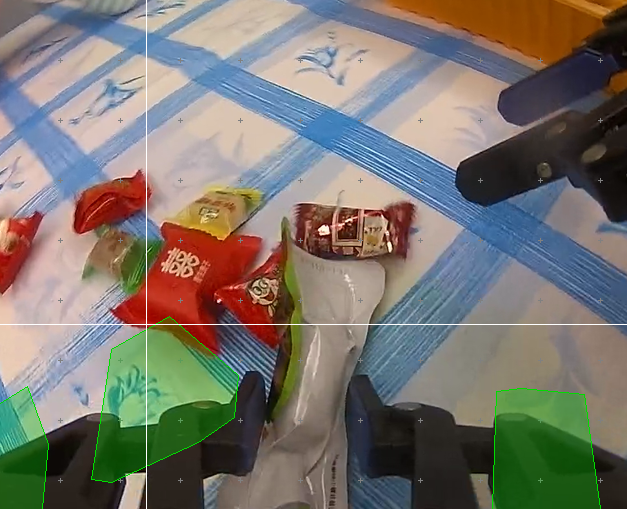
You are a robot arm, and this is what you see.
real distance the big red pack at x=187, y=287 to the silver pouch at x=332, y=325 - 61 millimeters
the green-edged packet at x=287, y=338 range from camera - 153 millimeters
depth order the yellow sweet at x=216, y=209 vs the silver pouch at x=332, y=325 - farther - the yellow sweet
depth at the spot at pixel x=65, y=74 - 373 millimeters
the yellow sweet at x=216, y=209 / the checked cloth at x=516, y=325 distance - 139 millimeters
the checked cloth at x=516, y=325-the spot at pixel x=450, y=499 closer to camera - the spot at pixel x=450, y=499
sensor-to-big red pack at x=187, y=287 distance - 182 millimeters
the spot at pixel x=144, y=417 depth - 179 millimeters
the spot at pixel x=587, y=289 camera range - 180 millimeters
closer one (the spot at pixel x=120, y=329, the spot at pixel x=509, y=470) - the spot at pixel x=509, y=470
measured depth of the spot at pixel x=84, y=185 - 271 millimeters
